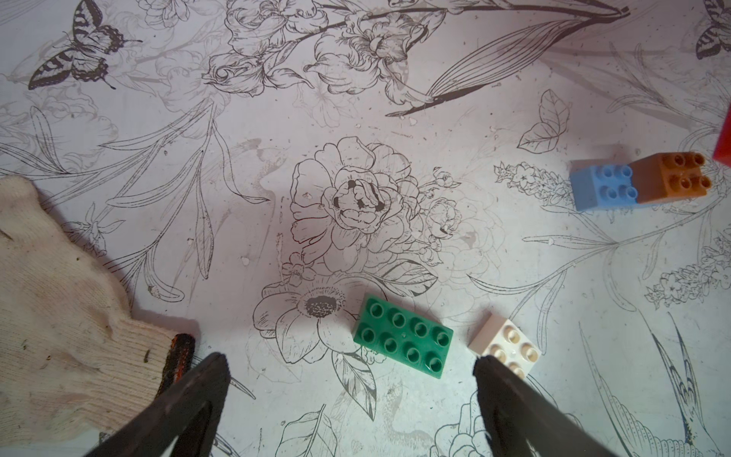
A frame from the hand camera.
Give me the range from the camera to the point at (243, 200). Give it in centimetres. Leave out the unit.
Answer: 20.5
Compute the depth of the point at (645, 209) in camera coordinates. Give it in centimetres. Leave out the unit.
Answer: 22.3
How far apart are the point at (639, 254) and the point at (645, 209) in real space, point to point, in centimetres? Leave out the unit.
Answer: 3.9
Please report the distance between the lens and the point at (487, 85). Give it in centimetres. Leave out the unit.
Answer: 23.4
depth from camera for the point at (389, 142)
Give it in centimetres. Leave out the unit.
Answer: 22.0
